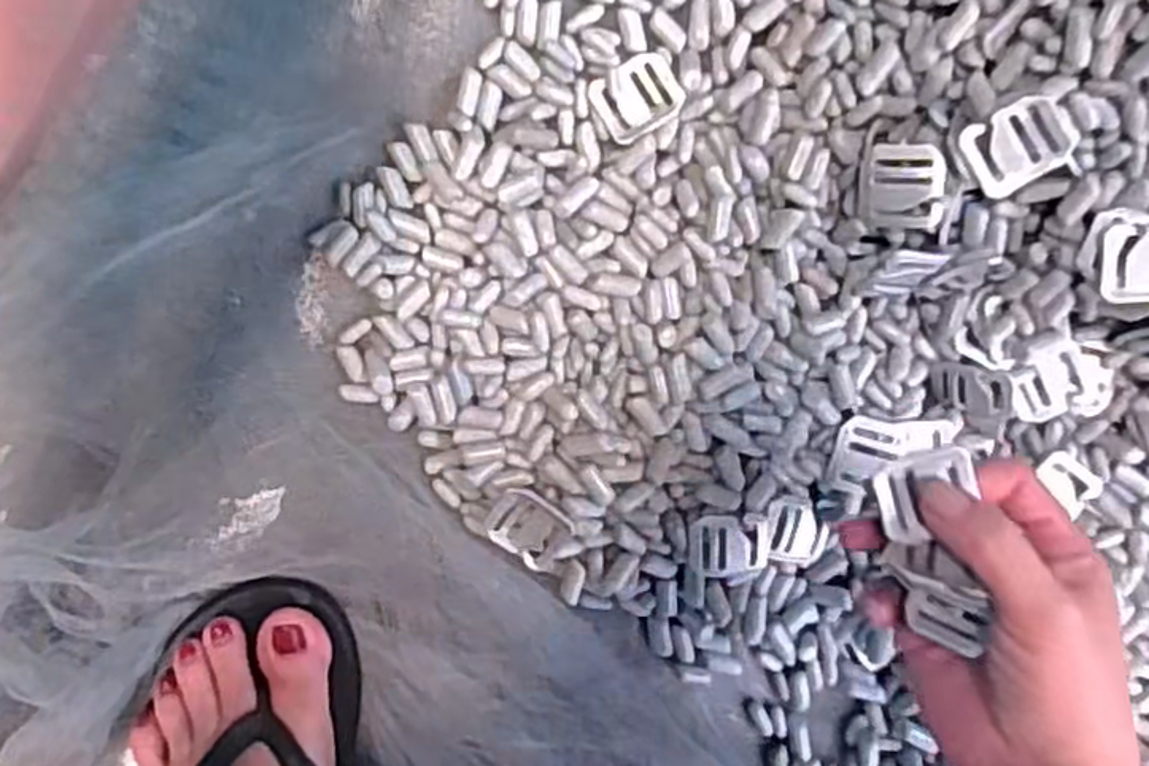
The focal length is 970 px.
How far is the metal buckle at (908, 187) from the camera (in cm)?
38.8
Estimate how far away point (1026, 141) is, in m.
0.363
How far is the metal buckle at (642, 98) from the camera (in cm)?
40.6
